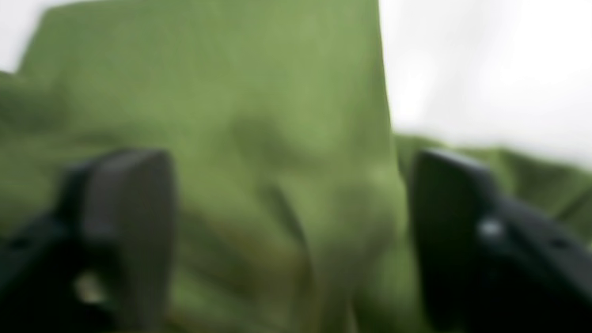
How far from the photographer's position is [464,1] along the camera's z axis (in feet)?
0.602

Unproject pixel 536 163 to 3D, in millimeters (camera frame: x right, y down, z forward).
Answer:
(90, -1, 165)

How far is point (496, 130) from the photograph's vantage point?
17.2 centimetres

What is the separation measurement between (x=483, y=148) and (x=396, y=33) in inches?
2.32

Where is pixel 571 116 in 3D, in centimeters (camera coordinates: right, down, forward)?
(10.5, -1.9, 16.8)

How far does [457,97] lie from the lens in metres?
0.177

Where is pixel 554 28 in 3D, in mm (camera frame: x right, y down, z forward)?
(101, -54, 176)

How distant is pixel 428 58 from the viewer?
0.181 metres

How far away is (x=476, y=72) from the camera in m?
0.177

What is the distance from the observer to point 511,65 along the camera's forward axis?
0.175m

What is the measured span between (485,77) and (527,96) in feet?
0.057

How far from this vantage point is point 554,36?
17.5 centimetres

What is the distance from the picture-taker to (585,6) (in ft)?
0.576

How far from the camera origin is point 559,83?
17.1cm
